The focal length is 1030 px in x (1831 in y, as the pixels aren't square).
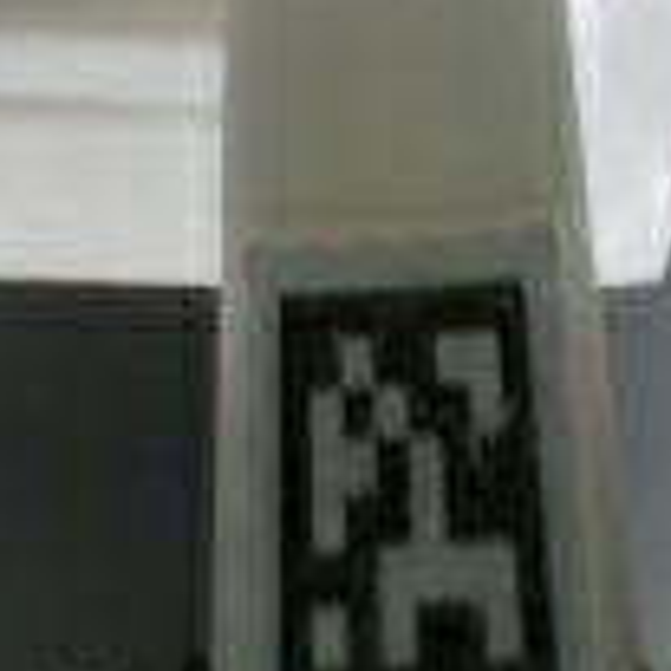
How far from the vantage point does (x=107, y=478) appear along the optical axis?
0.24 metres

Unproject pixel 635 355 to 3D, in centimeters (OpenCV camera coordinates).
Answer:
(6.4, 0.2, 22.1)

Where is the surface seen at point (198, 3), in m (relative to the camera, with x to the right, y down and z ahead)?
(-0.020, -0.027, 0.147)

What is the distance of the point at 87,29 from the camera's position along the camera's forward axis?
0.475 feet

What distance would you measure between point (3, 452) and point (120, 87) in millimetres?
103

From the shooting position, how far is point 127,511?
0.25 metres

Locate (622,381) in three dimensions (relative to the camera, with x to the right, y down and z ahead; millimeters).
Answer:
(63, 6, 225)

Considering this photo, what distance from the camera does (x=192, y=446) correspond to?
0.770 feet

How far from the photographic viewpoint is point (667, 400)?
22.9cm

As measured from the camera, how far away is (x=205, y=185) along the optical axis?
15.5cm

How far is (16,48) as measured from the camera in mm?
145

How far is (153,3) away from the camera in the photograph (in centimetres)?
14.7

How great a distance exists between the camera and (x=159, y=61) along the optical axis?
0.15 m
